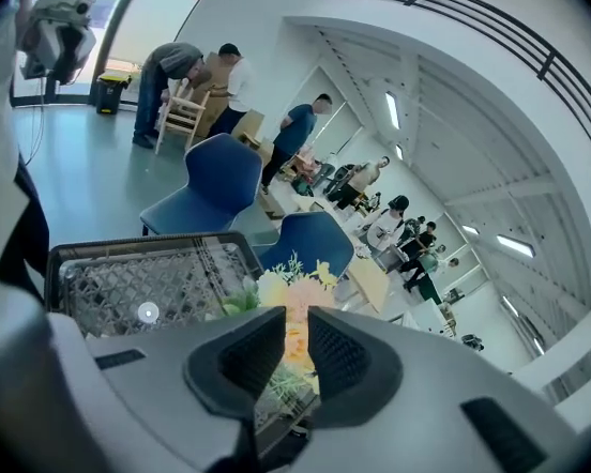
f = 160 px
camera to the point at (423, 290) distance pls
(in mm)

4403mm

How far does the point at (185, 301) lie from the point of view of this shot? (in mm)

355mm

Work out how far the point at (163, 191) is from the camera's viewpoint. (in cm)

125.1cm

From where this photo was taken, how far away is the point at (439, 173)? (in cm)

319.6cm

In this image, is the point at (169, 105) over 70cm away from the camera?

yes

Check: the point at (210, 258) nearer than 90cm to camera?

yes

